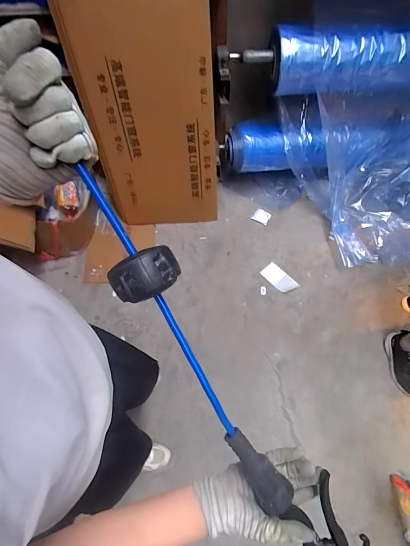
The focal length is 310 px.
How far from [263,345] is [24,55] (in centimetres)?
133.4

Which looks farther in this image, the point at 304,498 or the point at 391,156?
the point at 391,156

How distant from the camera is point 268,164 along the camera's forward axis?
69.23 inches

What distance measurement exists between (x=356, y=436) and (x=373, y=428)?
0.086 m

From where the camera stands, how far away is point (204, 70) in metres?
1.346

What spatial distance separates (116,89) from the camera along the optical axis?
1345 mm

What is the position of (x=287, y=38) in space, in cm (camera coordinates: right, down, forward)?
(34.1, -91.2, 136.3)

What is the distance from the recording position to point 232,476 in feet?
1.155

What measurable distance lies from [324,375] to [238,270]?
0.687m

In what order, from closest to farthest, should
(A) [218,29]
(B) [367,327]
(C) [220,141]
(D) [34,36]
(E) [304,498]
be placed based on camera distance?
1. (D) [34,36]
2. (E) [304,498]
3. (A) [218,29]
4. (B) [367,327]
5. (C) [220,141]

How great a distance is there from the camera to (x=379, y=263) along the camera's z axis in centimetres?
165.1

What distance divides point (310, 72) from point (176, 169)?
0.690 meters

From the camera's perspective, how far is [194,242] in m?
1.746

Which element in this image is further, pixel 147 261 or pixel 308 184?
pixel 308 184

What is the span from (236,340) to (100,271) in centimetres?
78.1

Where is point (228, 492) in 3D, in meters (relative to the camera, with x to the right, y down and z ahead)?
(0.029, 0.264, 0.340)

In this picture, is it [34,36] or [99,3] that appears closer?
[34,36]

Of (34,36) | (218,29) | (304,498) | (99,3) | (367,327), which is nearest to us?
(34,36)

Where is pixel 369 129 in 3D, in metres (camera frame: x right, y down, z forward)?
(0.865, -0.729, 1.667)

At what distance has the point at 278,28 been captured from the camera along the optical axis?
135.9 cm

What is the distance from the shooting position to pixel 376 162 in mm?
1833

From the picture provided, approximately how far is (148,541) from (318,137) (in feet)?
5.979

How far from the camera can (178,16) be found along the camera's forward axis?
1.225m
